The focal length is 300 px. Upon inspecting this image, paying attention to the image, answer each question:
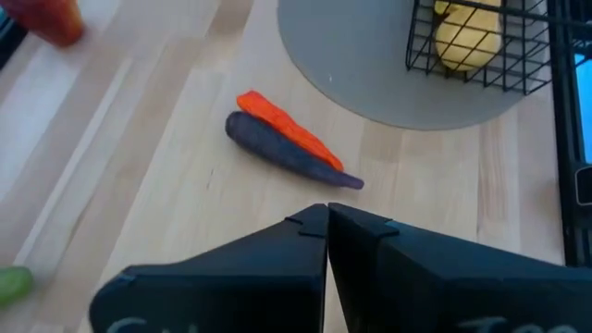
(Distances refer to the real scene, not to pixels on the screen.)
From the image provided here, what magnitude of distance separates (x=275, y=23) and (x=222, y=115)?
6.47 inches

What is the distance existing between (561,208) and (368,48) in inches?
11.98

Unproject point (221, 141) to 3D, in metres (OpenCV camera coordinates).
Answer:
(-0.093, -0.034, 0.362)

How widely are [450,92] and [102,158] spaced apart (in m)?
0.443

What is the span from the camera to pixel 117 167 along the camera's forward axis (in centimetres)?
34.8

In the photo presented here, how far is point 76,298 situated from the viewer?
297 millimetres

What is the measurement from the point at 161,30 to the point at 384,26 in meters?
0.319

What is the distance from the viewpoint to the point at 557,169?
0.355m

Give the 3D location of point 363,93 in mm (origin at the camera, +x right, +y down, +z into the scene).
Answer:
(85, -98, 388)

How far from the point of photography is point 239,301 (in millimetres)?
39

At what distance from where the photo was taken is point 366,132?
1.212 feet

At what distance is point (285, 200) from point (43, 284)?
261 millimetres

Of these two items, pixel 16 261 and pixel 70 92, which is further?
pixel 70 92

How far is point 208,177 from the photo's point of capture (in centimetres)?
34.6

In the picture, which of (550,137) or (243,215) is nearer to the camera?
(243,215)

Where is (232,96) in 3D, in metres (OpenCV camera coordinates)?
(-0.085, -0.094, 0.385)

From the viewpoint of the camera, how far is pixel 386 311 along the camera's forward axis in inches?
2.41

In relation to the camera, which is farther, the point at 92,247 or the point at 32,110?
the point at 32,110

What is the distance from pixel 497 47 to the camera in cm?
35.4

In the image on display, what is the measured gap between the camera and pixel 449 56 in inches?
14.74

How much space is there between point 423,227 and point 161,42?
41.7 cm
